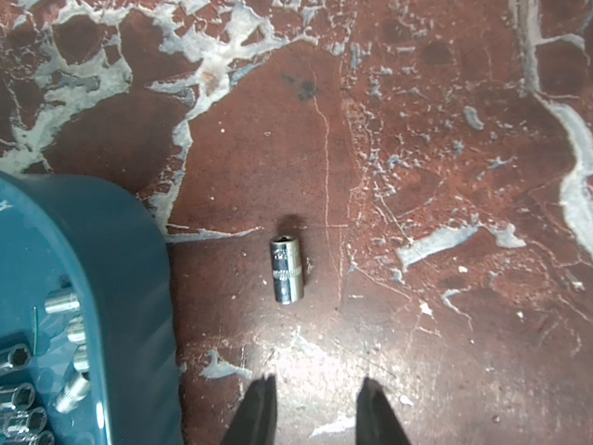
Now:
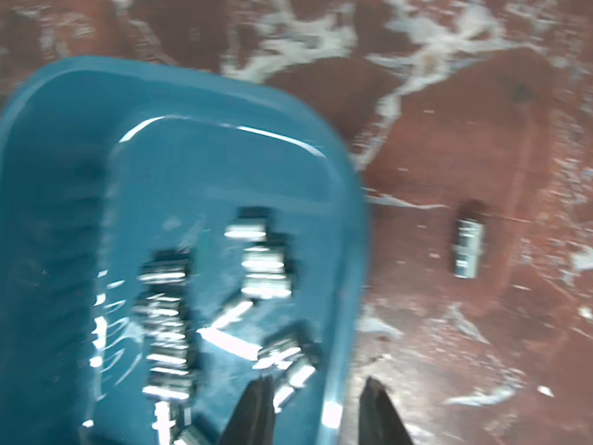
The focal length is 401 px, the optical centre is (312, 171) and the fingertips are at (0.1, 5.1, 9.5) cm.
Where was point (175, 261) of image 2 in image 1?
[4, 351]
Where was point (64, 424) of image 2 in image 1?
out of view
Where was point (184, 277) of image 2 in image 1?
[17, 365]
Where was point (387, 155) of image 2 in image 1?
[194, 187]
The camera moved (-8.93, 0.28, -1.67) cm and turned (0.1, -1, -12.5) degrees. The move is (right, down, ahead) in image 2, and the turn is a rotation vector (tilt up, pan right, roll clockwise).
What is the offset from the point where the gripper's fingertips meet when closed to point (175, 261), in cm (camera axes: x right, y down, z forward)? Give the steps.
Match in image 1: (4, 351)
Lens distortion: small
Corrected for the turn = (4, 351) rotated by (-0.1, 1, 12.5) degrees = (-16, 280)
Parallax in x = -16 - 175 = -191 px
Pixels from centre = -16 - 312 = -328 px
Depth = (focal length * move right - pixels from centre * move ahead) / parallax = (401 * (-8.93) - (-328) * (-1.67)) / (-191) = (-3580.93 - 547.76) / (-191) = -4128.69 / (-191) = 21.6 cm
Right of the camera ≈ -7.3 cm
Down from the camera ≈ 4.6 cm
Offset = (right, down, depth) - fingertips = (-7.3, 4.6, 21.6) - (0.1, 5.1, 9.5) = (-7.4, -0.5, 12.1) cm
Would closing now pinch that exact spot? no
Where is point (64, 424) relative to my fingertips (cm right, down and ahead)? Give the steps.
Match in image 1: out of view, so can't triangulate
Estimated depth ≈ 23.2 cm
Right of the camera ≈ -14.4 cm
Down from the camera ≈ 13.7 cm
Offset = (right, down, depth) - fingertips = (-14.4, 13.7, 23.2) - (0.1, 5.1, 9.5) = (-14.5, 8.6, 13.7) cm
Would closing now pinch that exact spot? no
